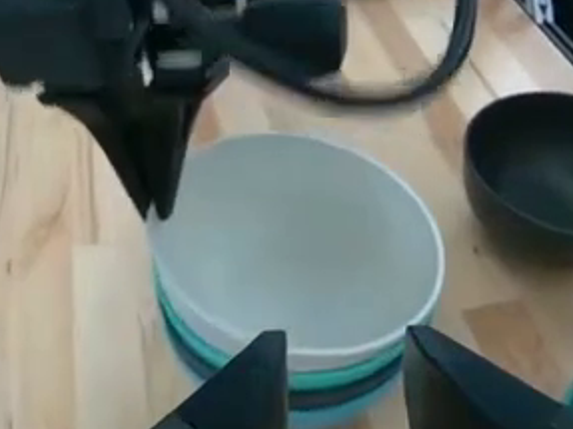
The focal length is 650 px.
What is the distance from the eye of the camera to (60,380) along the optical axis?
1.338 ft

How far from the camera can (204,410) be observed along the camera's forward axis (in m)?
0.073

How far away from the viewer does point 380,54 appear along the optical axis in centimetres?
67.0

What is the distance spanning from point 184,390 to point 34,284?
14.2 cm

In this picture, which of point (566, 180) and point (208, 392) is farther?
point (566, 180)

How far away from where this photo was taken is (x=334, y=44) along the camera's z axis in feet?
0.855

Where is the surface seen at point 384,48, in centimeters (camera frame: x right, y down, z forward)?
(10.1, -17.1, 67.9)

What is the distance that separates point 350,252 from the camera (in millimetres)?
361

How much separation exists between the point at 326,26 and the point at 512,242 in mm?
261

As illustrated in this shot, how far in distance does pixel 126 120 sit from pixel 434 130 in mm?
361

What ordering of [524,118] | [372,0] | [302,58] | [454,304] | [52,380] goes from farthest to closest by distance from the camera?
[372,0] > [524,118] > [454,304] > [52,380] > [302,58]

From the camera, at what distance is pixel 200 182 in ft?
1.135

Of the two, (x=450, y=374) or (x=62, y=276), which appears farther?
(x=62, y=276)

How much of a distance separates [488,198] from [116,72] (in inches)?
11.31

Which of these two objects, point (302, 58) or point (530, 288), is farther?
point (530, 288)

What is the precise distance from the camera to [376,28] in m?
0.703

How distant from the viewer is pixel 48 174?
54.0cm

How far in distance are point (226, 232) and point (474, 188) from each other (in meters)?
0.189

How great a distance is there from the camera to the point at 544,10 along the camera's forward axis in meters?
0.724

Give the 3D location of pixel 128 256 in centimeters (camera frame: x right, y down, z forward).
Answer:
(-11.7, 3.1, 47.9)

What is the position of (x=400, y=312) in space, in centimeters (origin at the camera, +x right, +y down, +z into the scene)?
(5.7, 5.0, 32.5)

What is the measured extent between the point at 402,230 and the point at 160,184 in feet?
0.426

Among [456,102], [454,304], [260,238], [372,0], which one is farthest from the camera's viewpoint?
[372,0]
